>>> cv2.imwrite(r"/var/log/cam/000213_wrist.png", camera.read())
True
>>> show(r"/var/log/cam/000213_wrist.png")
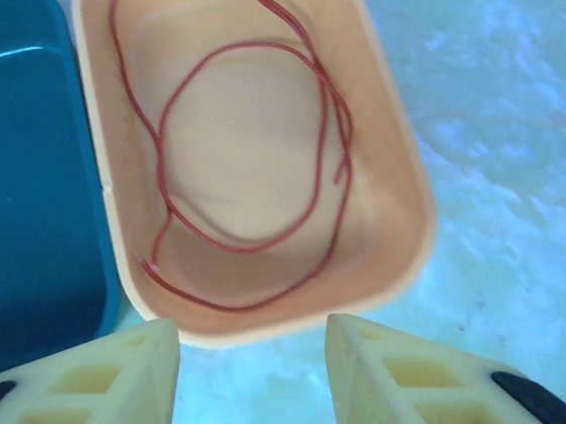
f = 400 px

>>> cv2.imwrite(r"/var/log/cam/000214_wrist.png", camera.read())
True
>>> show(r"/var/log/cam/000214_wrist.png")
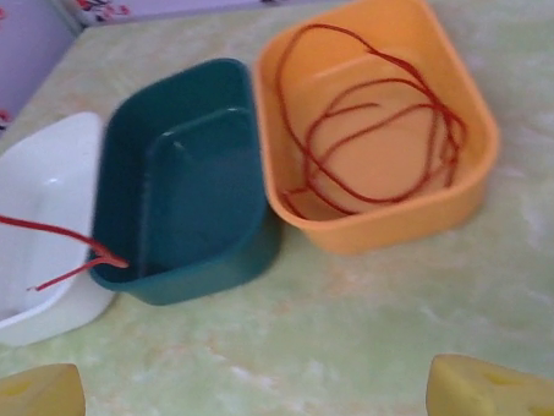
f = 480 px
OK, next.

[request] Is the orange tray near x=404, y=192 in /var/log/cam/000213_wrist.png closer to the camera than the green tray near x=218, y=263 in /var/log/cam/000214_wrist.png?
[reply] yep
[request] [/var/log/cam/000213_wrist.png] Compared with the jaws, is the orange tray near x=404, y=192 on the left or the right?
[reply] right
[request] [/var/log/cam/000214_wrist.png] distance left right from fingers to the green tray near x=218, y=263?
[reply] left: 2 cm
